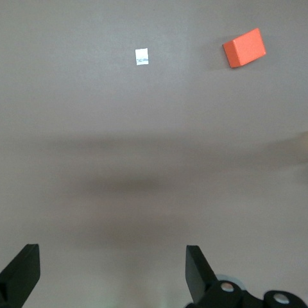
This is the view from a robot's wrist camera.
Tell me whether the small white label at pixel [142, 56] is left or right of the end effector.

right

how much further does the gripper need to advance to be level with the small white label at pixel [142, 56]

34.6 cm

